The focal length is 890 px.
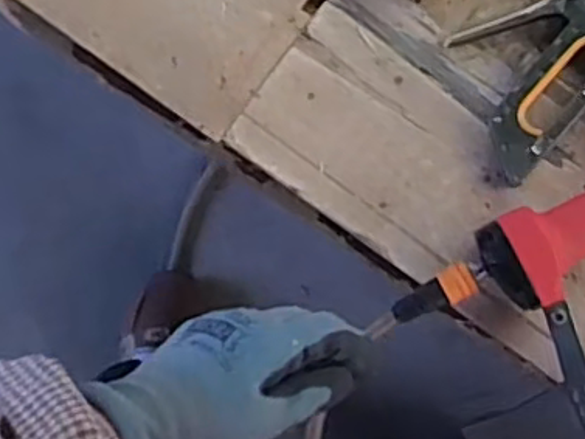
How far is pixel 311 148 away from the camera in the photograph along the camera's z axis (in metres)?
0.69

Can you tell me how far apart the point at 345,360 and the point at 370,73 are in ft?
0.92

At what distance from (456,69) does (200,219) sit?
719mm

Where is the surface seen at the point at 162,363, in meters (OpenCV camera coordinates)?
(-0.063, 0.072, 0.463)

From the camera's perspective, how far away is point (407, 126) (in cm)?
69.0

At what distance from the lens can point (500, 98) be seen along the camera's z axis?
0.67 metres

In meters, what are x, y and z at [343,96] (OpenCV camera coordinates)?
(0.041, -0.097, 0.696)

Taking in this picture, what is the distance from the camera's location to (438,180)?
2.248 ft

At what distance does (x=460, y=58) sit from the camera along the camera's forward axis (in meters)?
0.69

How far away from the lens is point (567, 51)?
65.7 centimetres

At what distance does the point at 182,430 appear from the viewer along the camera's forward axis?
44.3 cm

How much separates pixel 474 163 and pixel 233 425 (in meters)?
0.32

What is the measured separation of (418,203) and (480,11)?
0.16m

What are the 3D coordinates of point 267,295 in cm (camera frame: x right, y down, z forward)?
(-3.3, 11.2, 133.8)

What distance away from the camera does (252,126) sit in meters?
0.70

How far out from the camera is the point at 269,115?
2.297 ft
